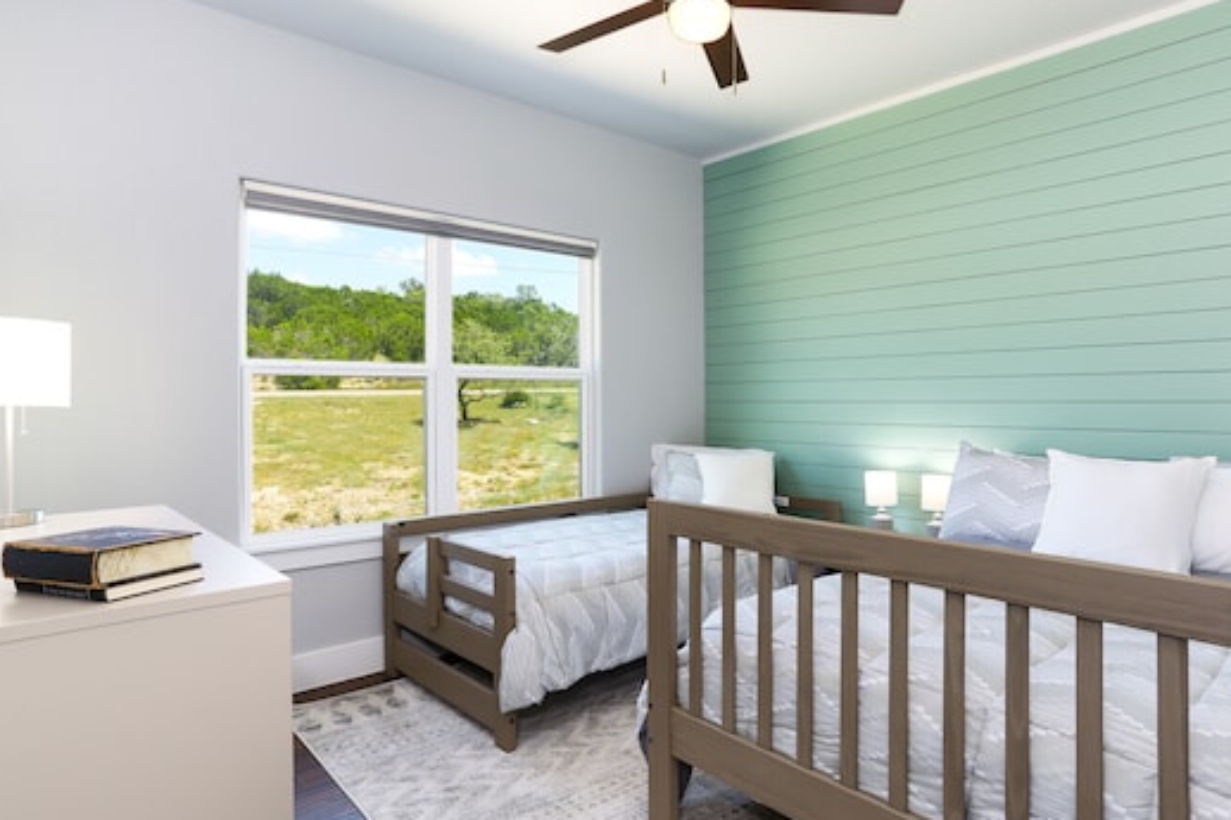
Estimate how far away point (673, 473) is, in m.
3.821
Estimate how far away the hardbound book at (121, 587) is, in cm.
119.0
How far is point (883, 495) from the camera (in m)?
3.396
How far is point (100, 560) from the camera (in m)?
1.188
